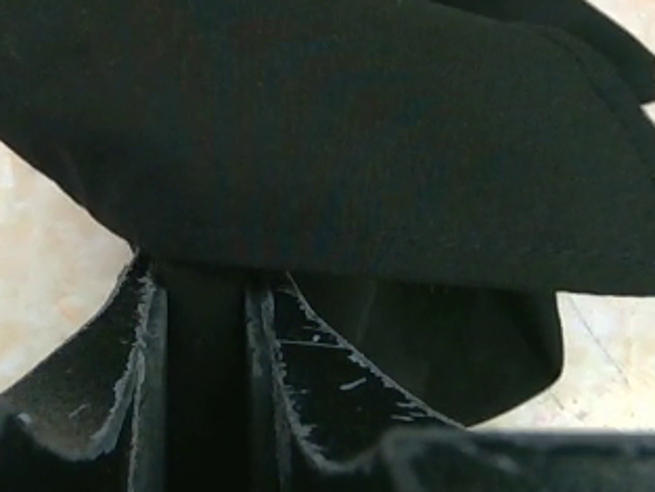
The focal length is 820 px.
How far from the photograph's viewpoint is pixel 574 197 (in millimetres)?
132

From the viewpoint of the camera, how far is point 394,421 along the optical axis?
7.7 centimetres

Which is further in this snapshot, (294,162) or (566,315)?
(566,315)

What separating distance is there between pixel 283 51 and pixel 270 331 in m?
0.045

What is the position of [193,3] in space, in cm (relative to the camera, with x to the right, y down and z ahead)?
(-2.0, -3.7, 12.0)

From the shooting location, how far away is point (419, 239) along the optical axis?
0.120 metres

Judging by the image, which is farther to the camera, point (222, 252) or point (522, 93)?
point (522, 93)

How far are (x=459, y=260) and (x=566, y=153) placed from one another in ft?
0.092

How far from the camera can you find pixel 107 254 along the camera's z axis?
0.516 metres

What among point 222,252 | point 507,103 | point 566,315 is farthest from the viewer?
point 566,315

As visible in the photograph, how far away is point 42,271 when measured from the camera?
0.511 metres

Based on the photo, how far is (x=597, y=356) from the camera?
0.502 m

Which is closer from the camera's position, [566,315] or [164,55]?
[164,55]

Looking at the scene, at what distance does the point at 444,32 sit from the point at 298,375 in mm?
72

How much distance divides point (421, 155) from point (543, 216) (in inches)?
0.81

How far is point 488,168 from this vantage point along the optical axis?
0.128 m

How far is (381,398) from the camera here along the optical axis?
8.3cm

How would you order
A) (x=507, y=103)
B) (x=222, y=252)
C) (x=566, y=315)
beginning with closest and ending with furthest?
(x=222, y=252)
(x=507, y=103)
(x=566, y=315)

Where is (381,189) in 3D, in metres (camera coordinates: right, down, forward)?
(0.008, -0.008, 0.120)

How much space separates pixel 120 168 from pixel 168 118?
0.42 inches

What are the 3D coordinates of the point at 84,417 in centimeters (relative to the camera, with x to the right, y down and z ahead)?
(-2.2, 1.6, 7.4)

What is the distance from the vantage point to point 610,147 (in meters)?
0.137

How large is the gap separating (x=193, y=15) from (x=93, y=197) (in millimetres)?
32
